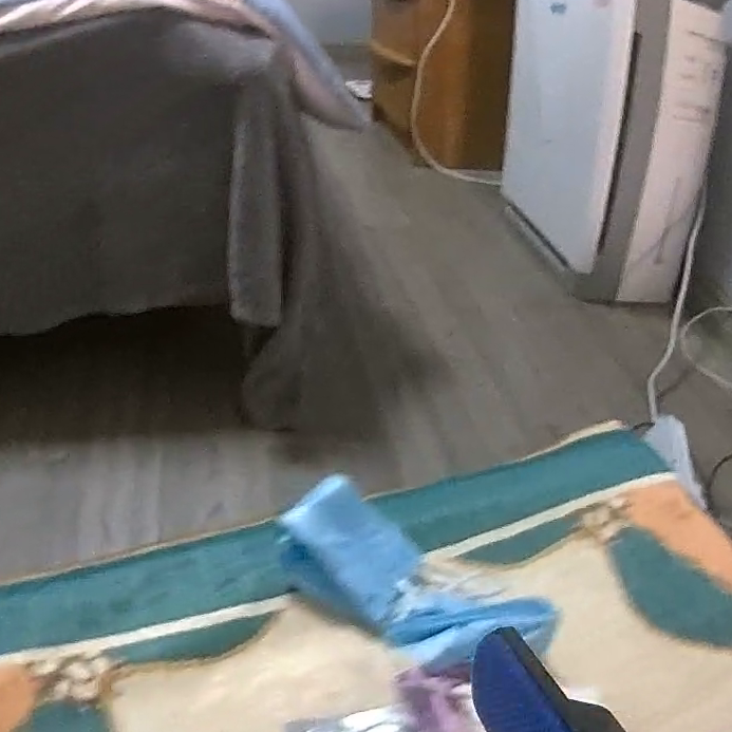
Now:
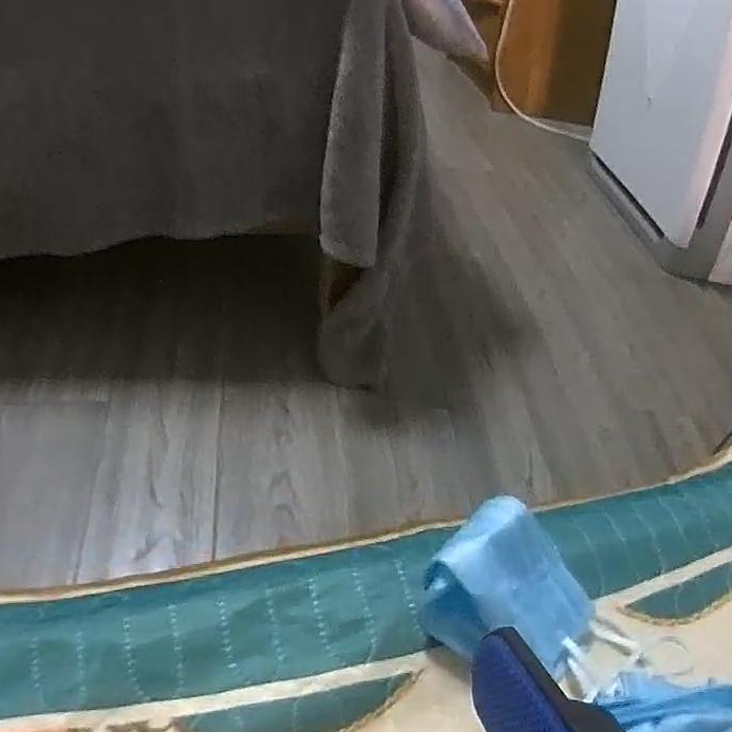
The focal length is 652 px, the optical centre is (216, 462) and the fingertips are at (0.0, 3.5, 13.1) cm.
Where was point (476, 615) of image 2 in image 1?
[316, 562]
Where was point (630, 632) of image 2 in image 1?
[459, 574]
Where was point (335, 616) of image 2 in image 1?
[218, 574]
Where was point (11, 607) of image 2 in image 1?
out of view
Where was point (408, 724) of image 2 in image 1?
[276, 647]
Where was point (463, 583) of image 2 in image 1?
[296, 536]
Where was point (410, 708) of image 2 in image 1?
[278, 636]
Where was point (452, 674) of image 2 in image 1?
[311, 612]
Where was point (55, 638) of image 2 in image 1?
[15, 604]
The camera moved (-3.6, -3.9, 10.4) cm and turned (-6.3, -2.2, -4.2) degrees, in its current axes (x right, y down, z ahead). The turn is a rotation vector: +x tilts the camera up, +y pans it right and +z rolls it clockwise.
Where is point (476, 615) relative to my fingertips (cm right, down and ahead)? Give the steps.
In image 1: (316, 562)
Lens distortion: too large to triangulate
Estimated depth ≈ 22.0 cm
Right of the camera ≈ 9.5 cm
Down from the camera ≈ 5.6 cm
Offset = (right, down, depth) - fingertips = (9.5, 5.6, 22.0) - (0.0, 3.5, 13.1) = (9.5, 2.1, 8.9) cm
Between the fingers? no
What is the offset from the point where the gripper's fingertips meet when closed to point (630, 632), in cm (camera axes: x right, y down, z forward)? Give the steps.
In image 1: (459, 574)
Lens distortion: too large to triangulate
Estimated depth ≈ 24.1 cm
Right of the camera ≈ 18.5 cm
Down from the camera ≈ 7.6 cm
Offset = (right, down, depth) - fingertips = (18.5, 7.6, 24.1) - (0.0, 3.5, 13.1) = (18.5, 4.1, 11.0) cm
Between the fingers? no
